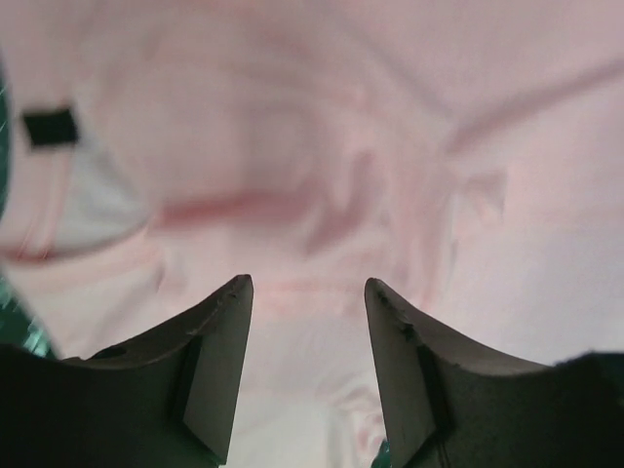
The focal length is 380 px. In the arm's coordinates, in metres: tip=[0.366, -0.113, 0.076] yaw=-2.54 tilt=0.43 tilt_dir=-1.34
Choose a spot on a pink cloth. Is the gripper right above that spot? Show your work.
Pink cloth: pixel (310, 146)
Where the gripper would land: (291, 223)
Gap right in the picture ≈ 0.009 m
Gap up in the picture ≈ 0.042 m
Picture right, in the arm's axes = (cos(yaw), sin(yaw)) = (cos(-2.54), sin(-2.54)) = (-0.824, -0.566)
Picture up, in the arm's axes = (-sin(yaw), cos(yaw)) = (0.566, -0.824)
Move = gap right × picture right + gap up × picture up = 0.009 × (-0.824, -0.566) + 0.042 × (0.566, -0.824) = (0.016, -0.040) m
New position = tip + move = (0.366, -0.113) + (0.016, -0.040) = (0.382, -0.153) m
Distance to move = √(0.016² + (-0.040)²) = 0.043 m
Lined up (within 0.02 m)? 0.043 ≥ 0.02, so no
